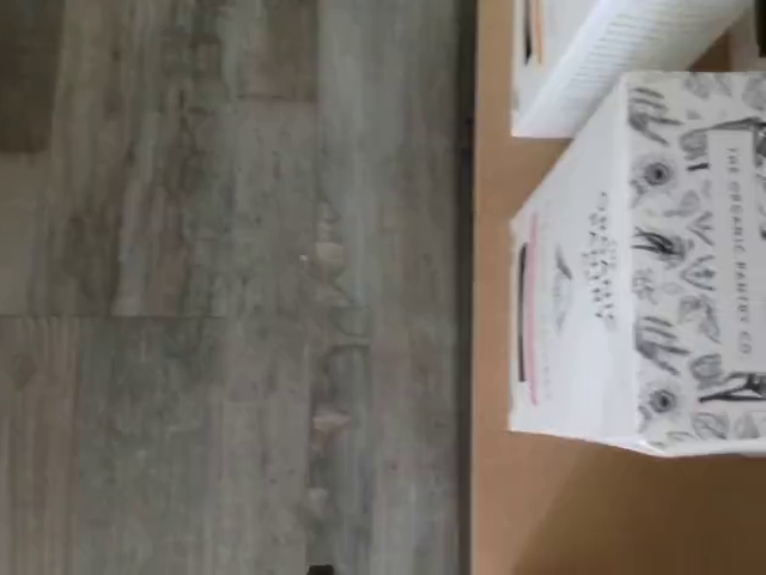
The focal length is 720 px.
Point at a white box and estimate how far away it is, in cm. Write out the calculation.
Position in the image: (639, 278)
Edges: (637, 73), (637, 449)
Apparent size = 449 - 73 = 376 px
Real size ≈ 12.0 cm
Depth = focal length · real size / apparent size = 720 · 12.0 / 376 = 23.0 cm
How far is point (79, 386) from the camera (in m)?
0.449
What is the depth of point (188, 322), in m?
0.460
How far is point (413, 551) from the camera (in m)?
0.450
